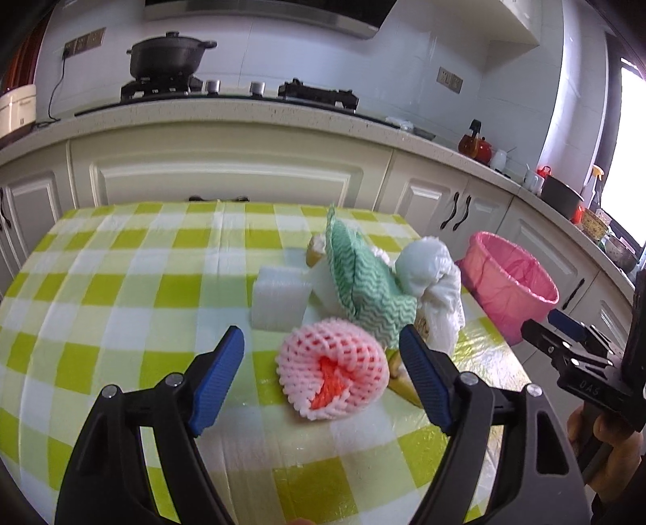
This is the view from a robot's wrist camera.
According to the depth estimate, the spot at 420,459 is 164 mm from the camera.
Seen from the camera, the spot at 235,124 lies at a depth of 387 mm.
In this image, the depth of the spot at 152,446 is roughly 125 mm.
